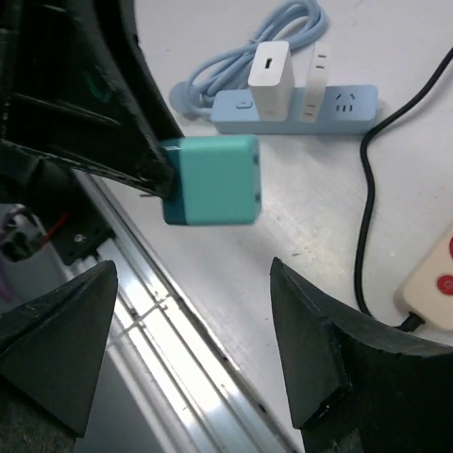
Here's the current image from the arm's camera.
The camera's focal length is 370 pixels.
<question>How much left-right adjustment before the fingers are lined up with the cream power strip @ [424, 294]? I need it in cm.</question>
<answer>right: 17.4</answer>
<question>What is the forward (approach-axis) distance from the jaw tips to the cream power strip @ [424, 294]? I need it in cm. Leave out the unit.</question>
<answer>6.0</answer>
